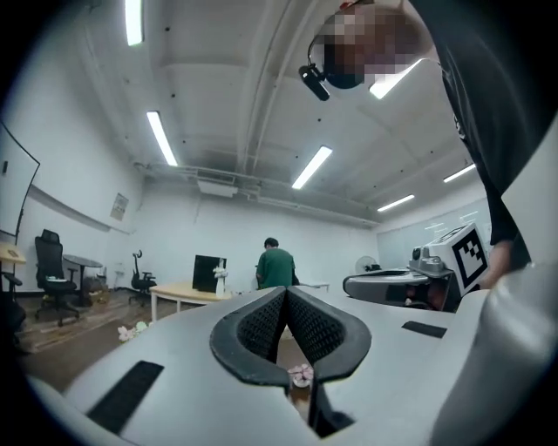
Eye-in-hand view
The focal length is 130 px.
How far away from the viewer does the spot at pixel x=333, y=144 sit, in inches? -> 109.2
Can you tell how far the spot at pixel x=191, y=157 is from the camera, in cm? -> 292.7
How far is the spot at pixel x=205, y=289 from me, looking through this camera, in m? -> 1.545
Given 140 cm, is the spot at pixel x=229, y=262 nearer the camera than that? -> no
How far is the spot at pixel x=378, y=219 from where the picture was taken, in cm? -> 523.1
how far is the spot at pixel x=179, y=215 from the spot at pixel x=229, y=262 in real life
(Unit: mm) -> 1957
